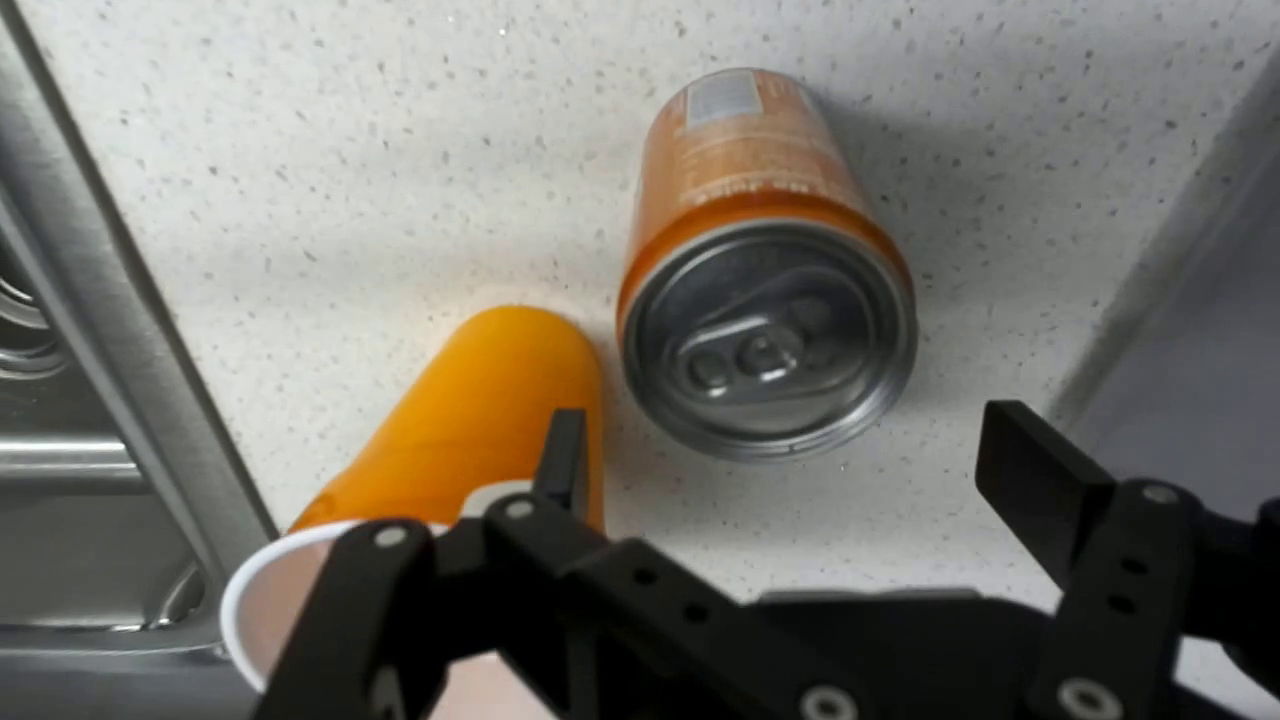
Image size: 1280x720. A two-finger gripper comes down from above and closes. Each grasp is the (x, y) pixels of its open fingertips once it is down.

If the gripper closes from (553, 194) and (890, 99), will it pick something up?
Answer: No

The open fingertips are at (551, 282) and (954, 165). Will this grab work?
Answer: Yes

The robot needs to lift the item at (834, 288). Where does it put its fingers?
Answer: [[581, 302], [941, 241]]

